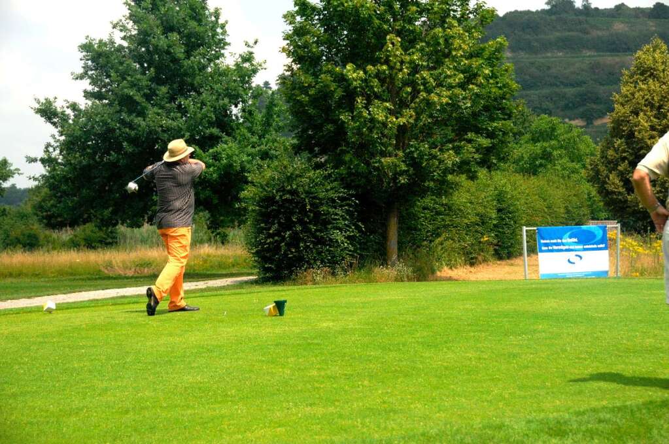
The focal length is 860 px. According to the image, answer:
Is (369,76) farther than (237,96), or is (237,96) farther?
(237,96)

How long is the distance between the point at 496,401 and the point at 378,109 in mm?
19375

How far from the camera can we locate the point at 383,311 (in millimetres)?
11828

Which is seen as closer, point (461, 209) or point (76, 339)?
point (76, 339)

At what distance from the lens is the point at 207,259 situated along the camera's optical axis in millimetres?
39156

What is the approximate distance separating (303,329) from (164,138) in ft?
75.8

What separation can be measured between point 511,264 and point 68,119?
20.2 meters

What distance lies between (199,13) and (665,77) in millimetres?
24880

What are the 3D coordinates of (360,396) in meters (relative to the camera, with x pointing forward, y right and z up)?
(6.06, 0.18, -1.24)

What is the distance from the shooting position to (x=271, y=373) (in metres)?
7.07

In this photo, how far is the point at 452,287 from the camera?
709 inches

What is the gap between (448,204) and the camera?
3212cm

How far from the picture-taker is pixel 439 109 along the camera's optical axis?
2594 cm

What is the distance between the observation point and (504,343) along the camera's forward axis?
8391mm

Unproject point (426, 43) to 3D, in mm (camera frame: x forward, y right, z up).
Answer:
(26328, 2818, 5506)

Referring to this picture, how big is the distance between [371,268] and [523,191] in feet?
63.7

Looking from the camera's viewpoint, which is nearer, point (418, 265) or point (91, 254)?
point (418, 265)

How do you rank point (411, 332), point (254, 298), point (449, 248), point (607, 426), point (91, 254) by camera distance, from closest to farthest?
point (607, 426) < point (411, 332) < point (254, 298) < point (449, 248) < point (91, 254)

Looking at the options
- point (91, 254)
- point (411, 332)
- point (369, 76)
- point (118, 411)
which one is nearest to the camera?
point (118, 411)

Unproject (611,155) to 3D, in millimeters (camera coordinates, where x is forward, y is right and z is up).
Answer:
(45562, 14737, 3571)

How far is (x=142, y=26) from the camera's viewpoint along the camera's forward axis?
32.9 m

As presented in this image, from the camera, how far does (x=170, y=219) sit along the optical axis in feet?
42.2

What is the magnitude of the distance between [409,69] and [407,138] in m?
2.21
